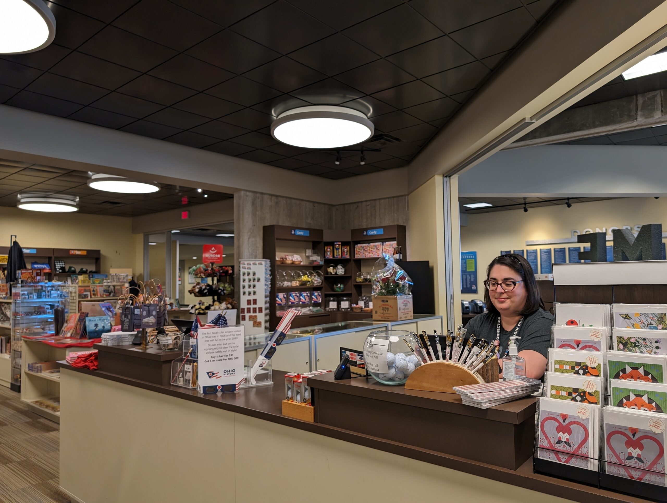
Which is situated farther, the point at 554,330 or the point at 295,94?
the point at 295,94

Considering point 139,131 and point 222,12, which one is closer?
point 222,12

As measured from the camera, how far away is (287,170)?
8.10 metres

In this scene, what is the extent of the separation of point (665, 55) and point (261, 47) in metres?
3.72

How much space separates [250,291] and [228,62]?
387 cm

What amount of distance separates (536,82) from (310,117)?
2249 millimetres

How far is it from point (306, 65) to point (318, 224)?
15.7 ft

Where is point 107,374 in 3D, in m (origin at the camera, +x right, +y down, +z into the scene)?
(-1.58, 0.86, 3.15)

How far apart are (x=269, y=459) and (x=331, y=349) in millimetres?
2026

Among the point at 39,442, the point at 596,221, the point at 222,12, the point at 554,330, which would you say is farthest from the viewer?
the point at 596,221

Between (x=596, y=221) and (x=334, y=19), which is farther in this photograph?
(x=596, y=221)

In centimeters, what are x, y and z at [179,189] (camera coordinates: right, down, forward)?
(-296, -119, 870)

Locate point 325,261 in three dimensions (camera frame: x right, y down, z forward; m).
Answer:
(-0.15, 0.19, 8.69)

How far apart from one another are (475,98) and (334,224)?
460 cm

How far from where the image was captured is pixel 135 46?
377 cm

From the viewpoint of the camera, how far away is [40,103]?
4.92 m

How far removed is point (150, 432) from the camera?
2.78 meters

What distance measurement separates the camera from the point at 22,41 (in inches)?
126

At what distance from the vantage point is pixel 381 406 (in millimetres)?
1748

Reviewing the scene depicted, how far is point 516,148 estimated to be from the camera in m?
6.43

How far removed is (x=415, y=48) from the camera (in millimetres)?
3867

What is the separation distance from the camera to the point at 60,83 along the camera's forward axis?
14.6ft

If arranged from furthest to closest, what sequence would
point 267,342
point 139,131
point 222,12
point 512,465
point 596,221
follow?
point 596,221
point 139,131
point 222,12
point 267,342
point 512,465
